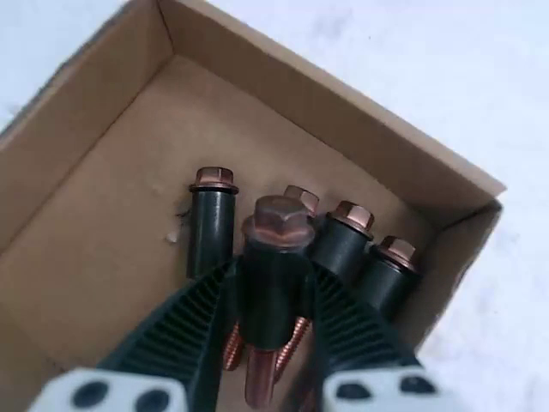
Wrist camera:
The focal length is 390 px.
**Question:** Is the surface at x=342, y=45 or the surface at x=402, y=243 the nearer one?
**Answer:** the surface at x=402, y=243

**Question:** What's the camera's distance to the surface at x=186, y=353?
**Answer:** 86 millimeters

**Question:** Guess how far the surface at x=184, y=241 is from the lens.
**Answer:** 170 millimeters

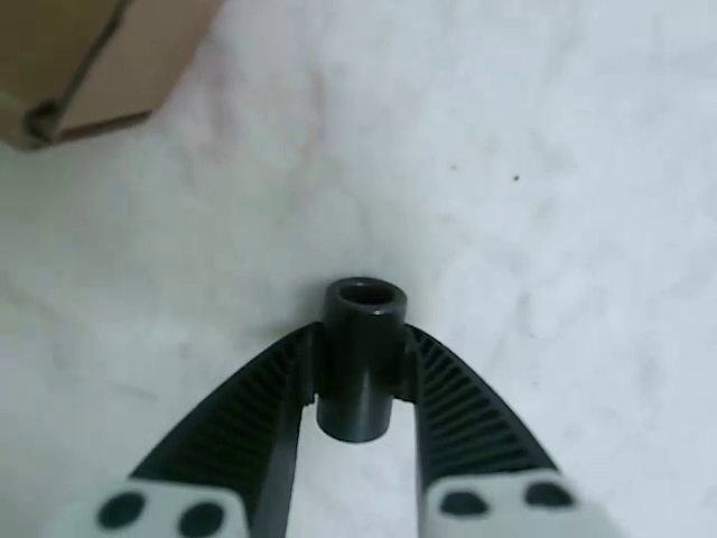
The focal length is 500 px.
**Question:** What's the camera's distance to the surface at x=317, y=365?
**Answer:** 122 millimeters

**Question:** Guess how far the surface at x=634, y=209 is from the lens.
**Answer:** 116 millimeters

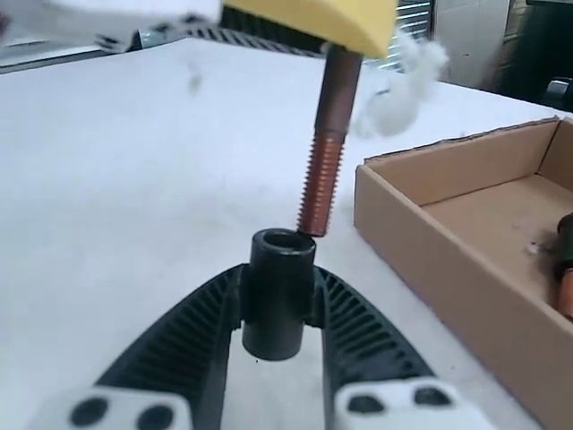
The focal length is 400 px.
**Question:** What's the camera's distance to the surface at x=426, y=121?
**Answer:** 382 millimeters

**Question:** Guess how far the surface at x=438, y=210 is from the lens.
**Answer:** 251 millimeters

